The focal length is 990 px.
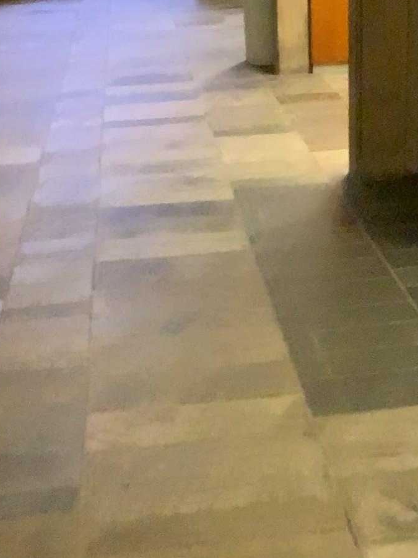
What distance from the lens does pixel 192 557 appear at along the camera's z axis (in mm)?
2108

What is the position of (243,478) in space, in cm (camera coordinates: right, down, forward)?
(8, 48, 237)

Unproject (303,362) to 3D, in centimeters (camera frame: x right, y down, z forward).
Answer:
(28, 24, 288)

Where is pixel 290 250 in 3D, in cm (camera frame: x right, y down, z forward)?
(30, -11, 371)

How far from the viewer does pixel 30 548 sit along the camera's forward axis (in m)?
2.17

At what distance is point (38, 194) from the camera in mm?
4475

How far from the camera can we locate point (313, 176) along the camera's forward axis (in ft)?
14.8

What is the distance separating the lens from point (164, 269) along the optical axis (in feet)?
11.8

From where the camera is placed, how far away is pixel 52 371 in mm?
2916

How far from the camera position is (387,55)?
4.24 metres

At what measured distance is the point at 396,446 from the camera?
2458mm

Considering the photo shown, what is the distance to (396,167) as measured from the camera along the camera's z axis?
4.41m
